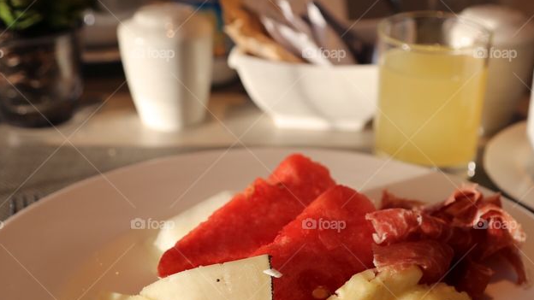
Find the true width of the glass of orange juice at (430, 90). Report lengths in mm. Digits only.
56
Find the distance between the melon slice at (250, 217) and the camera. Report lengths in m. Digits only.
0.462
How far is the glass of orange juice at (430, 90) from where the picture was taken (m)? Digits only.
0.562
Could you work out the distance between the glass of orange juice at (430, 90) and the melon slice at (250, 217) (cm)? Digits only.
15.1
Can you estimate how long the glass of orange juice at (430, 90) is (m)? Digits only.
0.082
